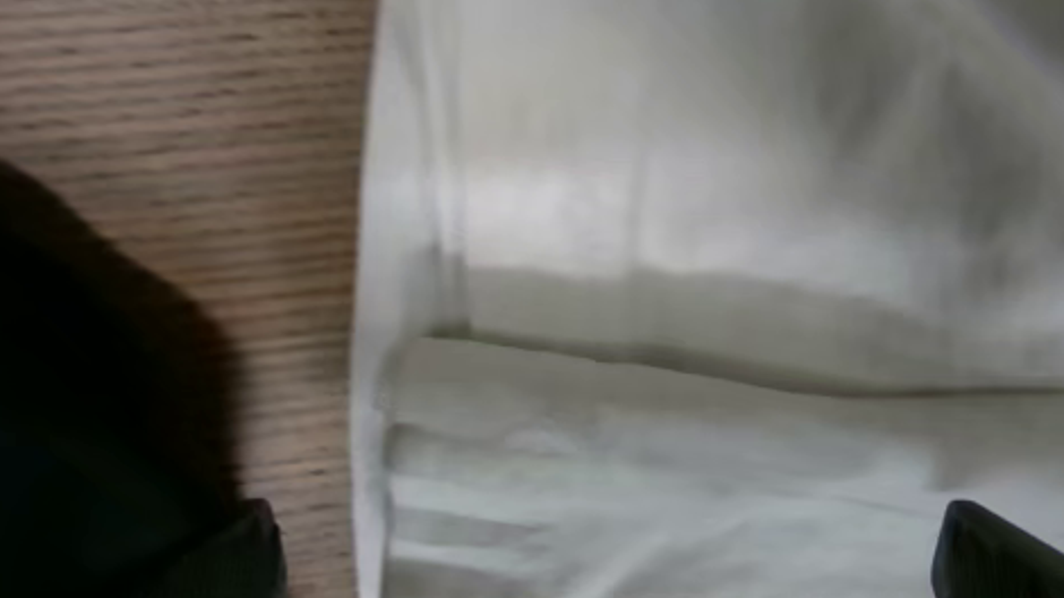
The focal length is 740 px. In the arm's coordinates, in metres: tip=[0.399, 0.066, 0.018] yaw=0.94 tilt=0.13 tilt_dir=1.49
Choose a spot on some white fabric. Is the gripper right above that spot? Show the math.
White fabric: pixel (822, 139)
Spot straight below the gripper: (597, 447)
Offset right in the image ≈ 0.034 m
Offset up in the image ≈ 0.045 m
Image right, in the arm's axes = (cos(yaw), sin(yaw)) = (cos(0.94), sin(0.94)) = (0.590, 0.808)
Image up, in the arm's axes = (-sin(yaw), cos(yaw)) = (-0.808, 0.590)
Move = offset right × image right + offset up × image up = 0.034 × (0.590, 0.808) + 0.045 × (-0.808, 0.590) = (-0.016, 0.054) m
Target = tip + move = (0.399, 0.066) + (-0.016, 0.054) = (0.383, 0.120) m
Distance to move = √((-0.016)² + 0.054²) = 0.056 m
Lined up (within 0.02 m)? 0.056 ≥ 0.02, so no
